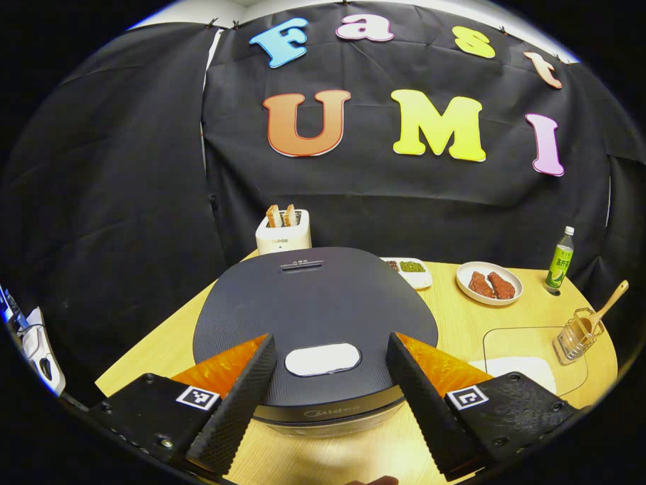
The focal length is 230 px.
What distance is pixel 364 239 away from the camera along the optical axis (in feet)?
2.45

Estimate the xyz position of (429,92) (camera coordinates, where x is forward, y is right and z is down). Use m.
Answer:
(0.528, 0.333, -0.567)

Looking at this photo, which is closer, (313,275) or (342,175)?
(313,275)

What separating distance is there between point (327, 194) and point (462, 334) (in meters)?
0.59

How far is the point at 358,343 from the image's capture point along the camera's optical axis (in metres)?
0.14

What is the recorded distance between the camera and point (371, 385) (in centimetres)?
10.8

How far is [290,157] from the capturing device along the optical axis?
702 mm

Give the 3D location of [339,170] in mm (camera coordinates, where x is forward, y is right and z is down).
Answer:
(688, 49, -261)

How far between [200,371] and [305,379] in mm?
64

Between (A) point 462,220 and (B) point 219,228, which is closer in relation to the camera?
(A) point 462,220

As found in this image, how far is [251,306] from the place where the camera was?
0.19 meters

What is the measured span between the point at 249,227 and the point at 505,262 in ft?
3.17

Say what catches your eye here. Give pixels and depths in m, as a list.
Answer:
- pale button (321,359): 0.132 m
- closed rice cooker (312,309): 0.182 m

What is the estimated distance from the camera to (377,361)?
0.13 metres

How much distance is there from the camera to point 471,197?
0.62m

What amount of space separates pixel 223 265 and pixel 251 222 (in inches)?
10.23

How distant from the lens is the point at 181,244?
73.3cm

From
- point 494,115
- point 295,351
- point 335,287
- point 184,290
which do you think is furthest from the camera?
point 184,290
